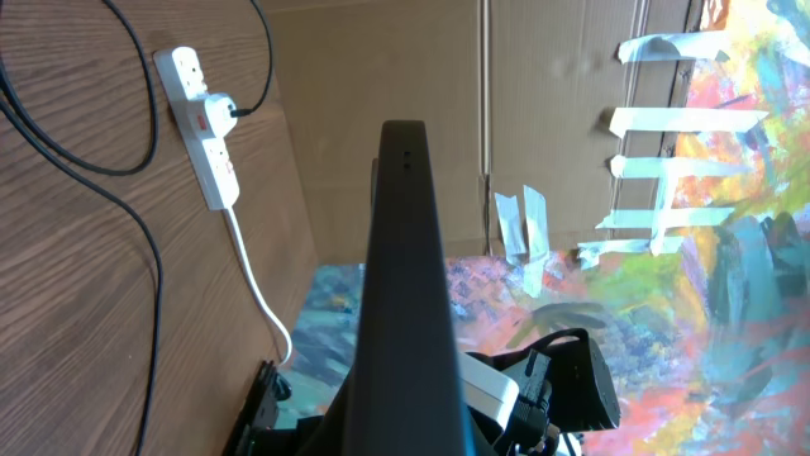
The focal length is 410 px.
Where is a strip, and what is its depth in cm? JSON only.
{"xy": [642, 119], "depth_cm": 90.6}
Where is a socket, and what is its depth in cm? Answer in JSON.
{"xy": [190, 96], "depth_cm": 49.7}
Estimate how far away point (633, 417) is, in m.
1.36
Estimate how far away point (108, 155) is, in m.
0.39
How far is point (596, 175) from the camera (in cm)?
96.9
